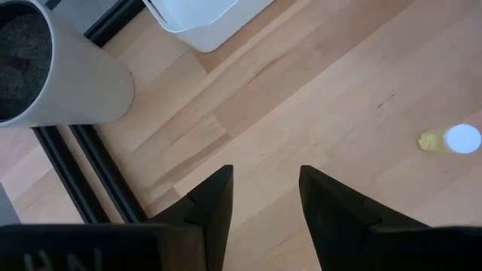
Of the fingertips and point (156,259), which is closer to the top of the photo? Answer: The fingertips are nearer the top of the photo than point (156,259).
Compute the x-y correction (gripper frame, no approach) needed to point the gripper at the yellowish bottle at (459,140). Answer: It's 184 millimetres right and 21 millimetres down in the gripper's frame.
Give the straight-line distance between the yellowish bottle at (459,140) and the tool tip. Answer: It measures 214 millimetres.
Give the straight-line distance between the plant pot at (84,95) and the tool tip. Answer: It measures 255 millimetres.
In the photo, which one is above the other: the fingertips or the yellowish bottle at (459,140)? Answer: In the photo, the yellowish bottle at (459,140) is above the fingertips.
